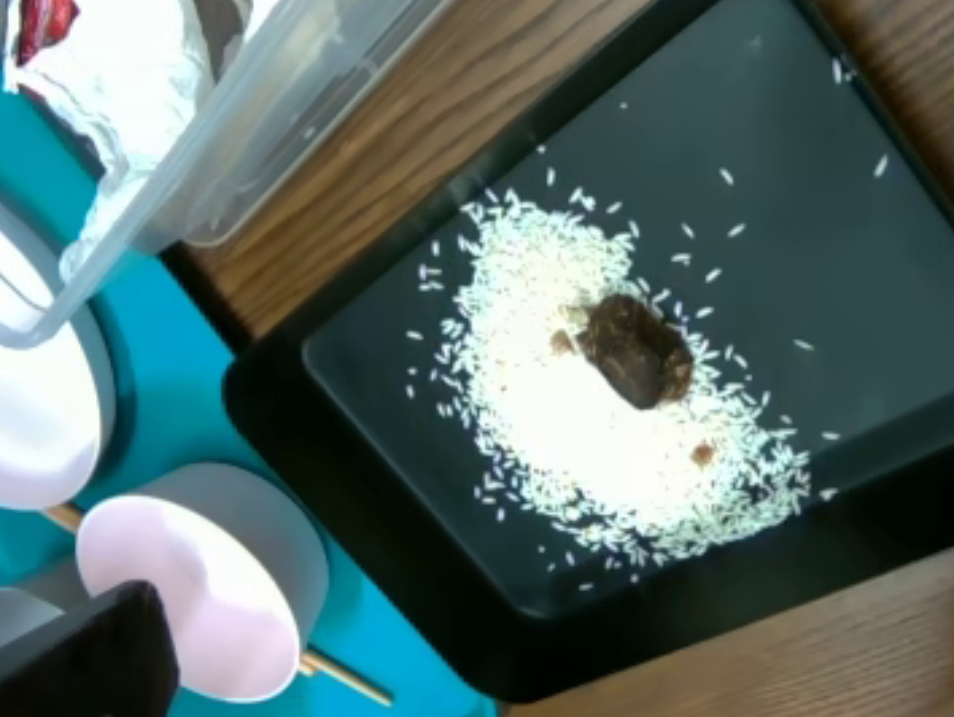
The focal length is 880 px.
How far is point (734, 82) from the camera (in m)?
0.270
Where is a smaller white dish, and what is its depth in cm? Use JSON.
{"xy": [206, 535], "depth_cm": 37.5}
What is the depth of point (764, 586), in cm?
32.2
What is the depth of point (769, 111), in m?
0.270
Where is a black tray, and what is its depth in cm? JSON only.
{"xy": [715, 90], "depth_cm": 27.3}
